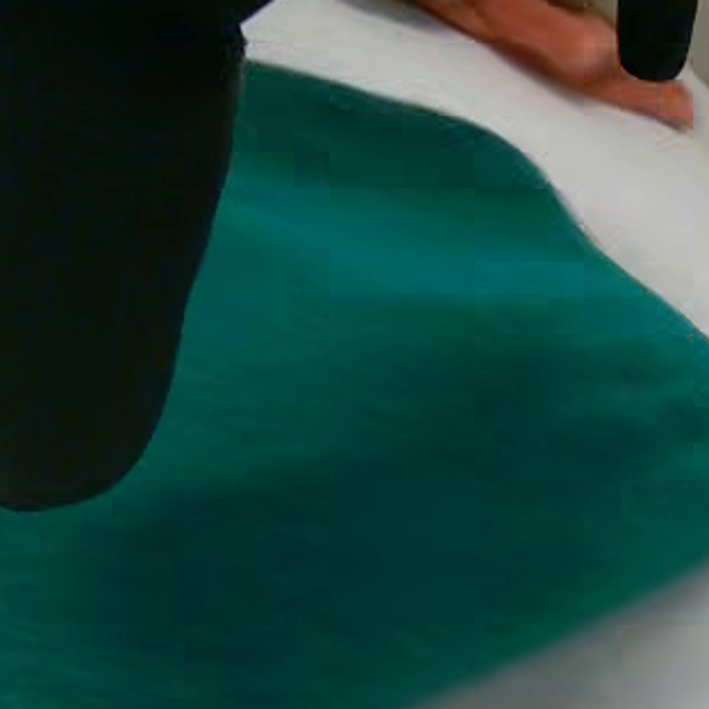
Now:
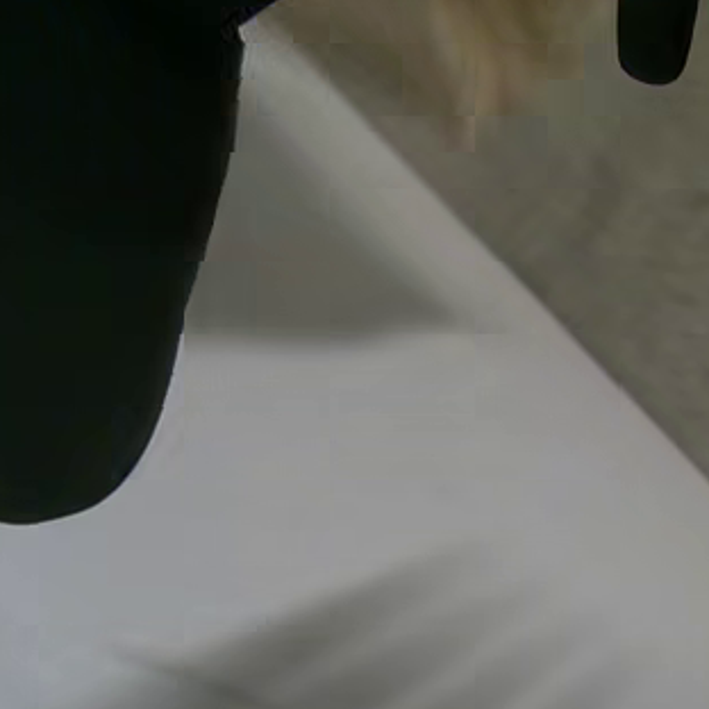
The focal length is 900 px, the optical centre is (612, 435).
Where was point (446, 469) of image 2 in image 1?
out of view
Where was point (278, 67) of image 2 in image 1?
out of view
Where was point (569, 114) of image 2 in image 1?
out of view
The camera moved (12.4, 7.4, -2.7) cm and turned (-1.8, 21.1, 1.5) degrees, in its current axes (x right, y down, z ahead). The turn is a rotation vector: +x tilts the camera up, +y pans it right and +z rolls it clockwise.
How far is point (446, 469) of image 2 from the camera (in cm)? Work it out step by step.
Same point in image 1: out of view, so can't triangulate
Depth ≈ 41.3 cm
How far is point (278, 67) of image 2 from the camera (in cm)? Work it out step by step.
Same point in image 1: out of view, so can't triangulate
Depth ≈ 71.3 cm
